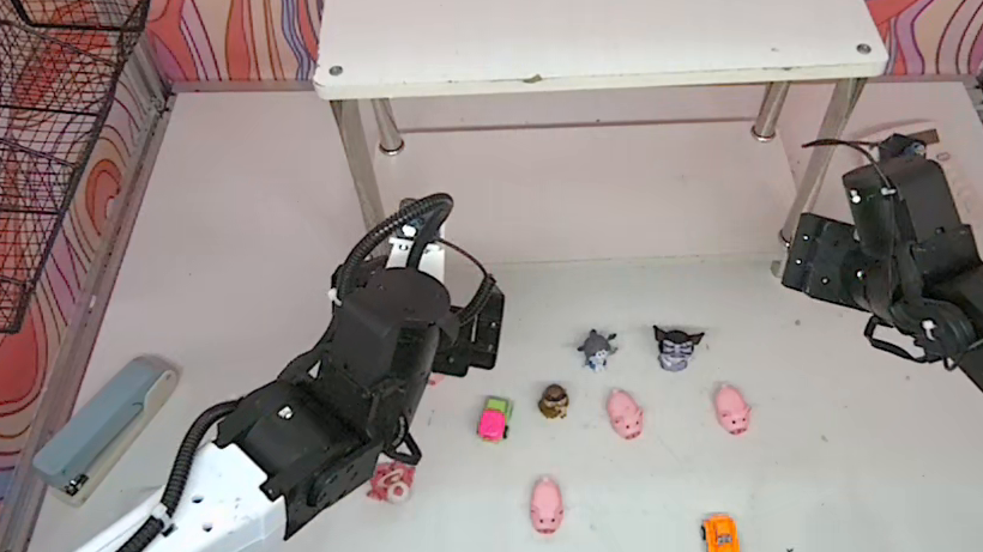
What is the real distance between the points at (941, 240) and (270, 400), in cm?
45.8
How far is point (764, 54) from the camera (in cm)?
77.6
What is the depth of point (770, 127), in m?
1.08
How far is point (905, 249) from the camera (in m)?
0.59
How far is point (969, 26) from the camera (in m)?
1.21
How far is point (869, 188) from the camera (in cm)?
61.5
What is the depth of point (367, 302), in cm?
56.7
